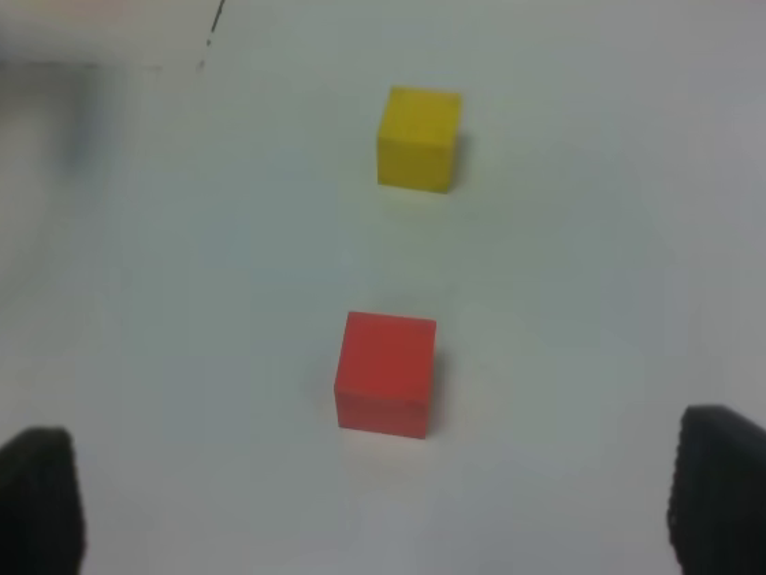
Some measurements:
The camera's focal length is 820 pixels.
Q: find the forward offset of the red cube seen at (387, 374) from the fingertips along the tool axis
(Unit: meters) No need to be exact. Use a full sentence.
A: Only counting the approach direction, the red cube seen at (387, 374) is forward of the fingertip plane by 0.21m.
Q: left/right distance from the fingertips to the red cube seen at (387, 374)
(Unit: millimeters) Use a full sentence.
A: With respect to the gripper tips, the lateral displacement of the red cube seen at (387, 374) is 19mm right.
